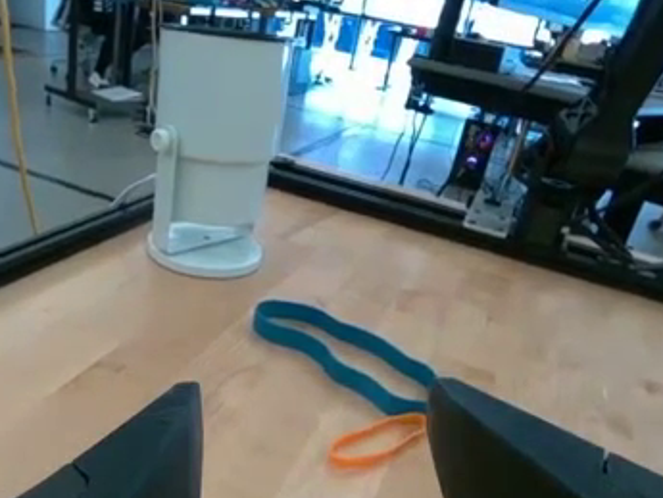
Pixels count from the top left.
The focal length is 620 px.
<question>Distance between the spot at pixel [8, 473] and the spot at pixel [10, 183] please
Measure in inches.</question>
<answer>113.9 inches</answer>
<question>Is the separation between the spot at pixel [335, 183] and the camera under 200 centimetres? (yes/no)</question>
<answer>yes</answer>
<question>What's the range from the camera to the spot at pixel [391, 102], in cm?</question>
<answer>397.1 centimetres</answer>
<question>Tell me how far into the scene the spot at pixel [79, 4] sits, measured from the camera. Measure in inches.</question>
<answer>157.5 inches</answer>
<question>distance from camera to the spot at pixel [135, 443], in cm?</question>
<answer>7.6 centimetres</answer>
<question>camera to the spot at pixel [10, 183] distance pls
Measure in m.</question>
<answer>2.797 metres</answer>
